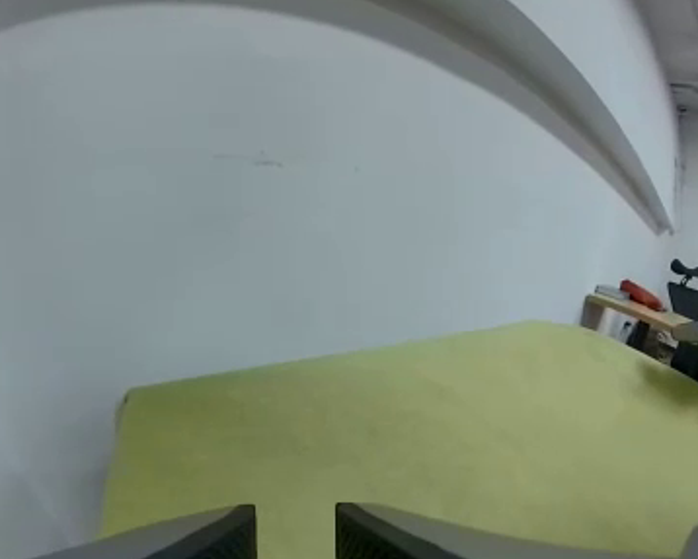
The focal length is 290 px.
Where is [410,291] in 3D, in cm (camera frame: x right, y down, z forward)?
(14.7, 2.5, 71.5)

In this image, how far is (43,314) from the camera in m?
0.324

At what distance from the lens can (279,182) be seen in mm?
510

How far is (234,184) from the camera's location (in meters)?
0.471

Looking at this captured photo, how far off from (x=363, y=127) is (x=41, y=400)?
31.06 inches

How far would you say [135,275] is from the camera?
0.405m

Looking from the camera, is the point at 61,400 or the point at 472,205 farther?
the point at 472,205

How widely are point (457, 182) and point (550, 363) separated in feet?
1.560

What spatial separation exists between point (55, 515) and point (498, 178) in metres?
1.408

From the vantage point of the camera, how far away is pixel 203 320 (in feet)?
1.558

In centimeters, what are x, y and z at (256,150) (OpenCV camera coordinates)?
(-14.6, -22.1, 48.0)

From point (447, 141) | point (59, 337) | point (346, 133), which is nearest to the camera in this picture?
point (59, 337)

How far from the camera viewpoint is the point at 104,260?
375 mm

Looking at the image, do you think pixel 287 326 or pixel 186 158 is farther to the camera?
pixel 287 326

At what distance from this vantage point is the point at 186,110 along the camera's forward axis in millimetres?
411

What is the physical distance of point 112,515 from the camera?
5.05 inches

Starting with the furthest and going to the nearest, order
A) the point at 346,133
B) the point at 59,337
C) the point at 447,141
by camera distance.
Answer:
1. the point at 447,141
2. the point at 346,133
3. the point at 59,337

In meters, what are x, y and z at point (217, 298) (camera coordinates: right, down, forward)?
(-0.229, 0.027, 0.484)

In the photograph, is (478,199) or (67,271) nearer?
(67,271)

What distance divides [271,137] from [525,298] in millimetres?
972

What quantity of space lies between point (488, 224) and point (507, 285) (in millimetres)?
237

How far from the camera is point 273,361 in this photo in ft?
1.837

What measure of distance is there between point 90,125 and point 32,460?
631mm
